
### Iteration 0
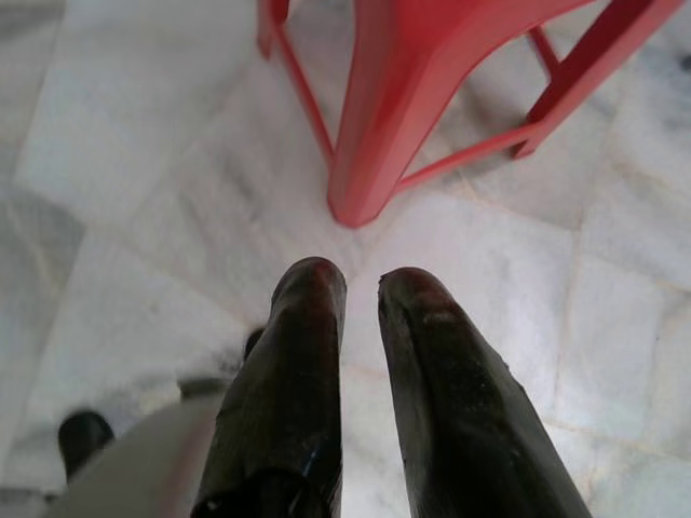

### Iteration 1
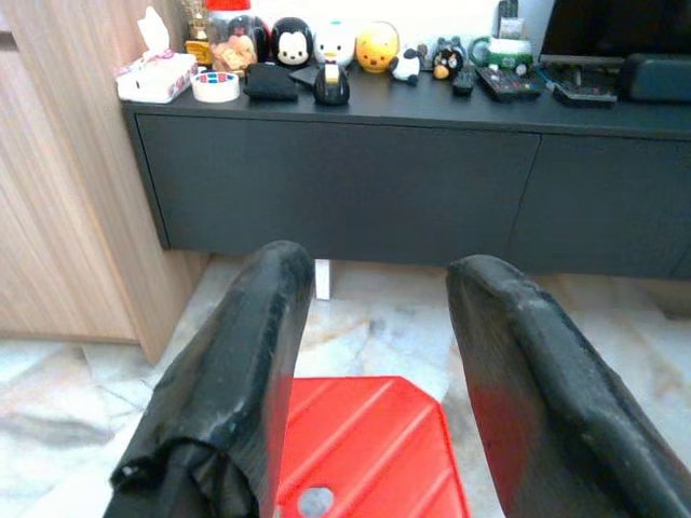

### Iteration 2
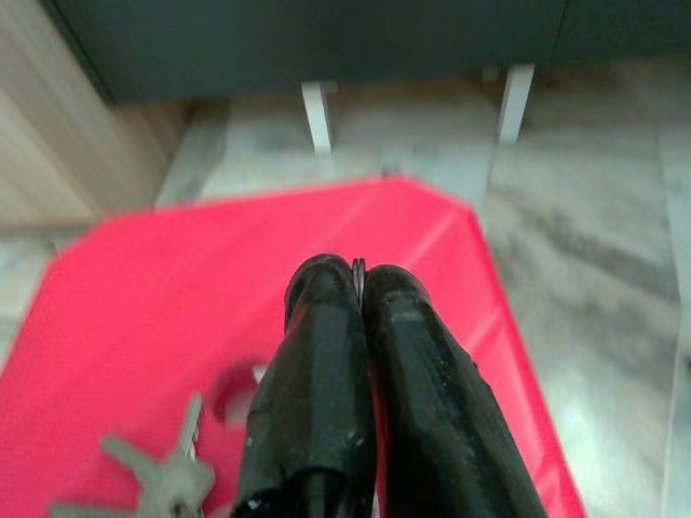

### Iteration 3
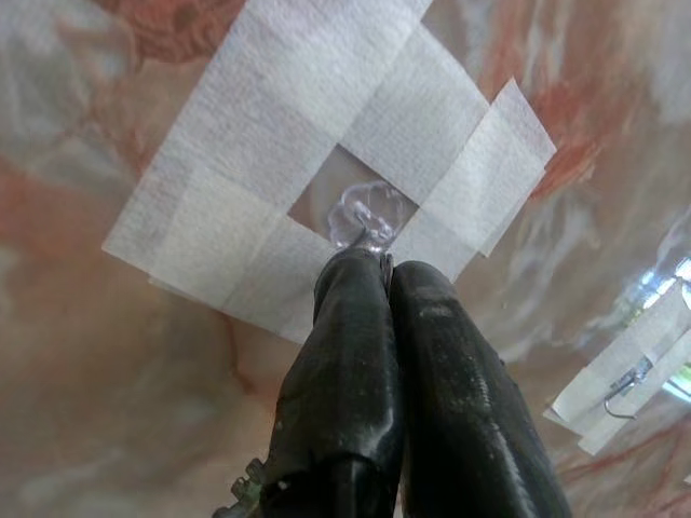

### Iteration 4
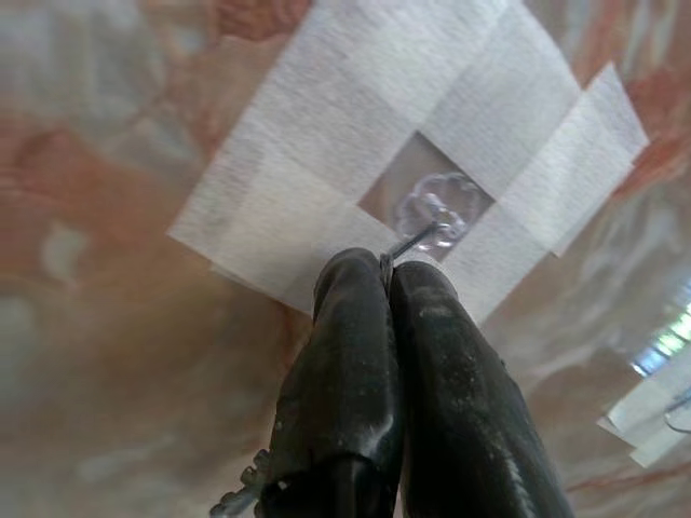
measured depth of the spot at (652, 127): 12.1 centimeters.
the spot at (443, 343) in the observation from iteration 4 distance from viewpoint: 6.3 centimeters.
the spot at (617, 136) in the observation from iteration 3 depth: 14.3 centimeters.
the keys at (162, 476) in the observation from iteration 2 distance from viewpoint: 16.3 centimeters.
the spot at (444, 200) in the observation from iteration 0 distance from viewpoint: 66.0 centimeters.
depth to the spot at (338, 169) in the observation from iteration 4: 10.1 centimeters.
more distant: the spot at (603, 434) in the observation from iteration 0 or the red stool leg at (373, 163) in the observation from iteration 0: The spot at (603, 434) in the observation from iteration 0.
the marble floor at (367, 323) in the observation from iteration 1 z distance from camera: 116.0 centimeters.
